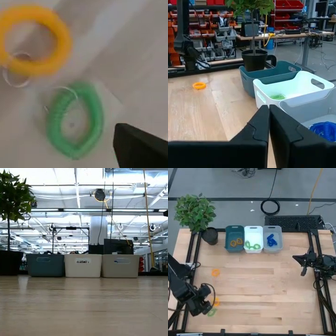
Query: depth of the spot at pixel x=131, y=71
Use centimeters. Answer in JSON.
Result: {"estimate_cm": 23}
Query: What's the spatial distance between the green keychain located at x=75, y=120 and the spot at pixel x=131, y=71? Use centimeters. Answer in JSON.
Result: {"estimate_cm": 6}
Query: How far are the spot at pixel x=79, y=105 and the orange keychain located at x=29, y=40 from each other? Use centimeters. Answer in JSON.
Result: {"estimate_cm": 6}
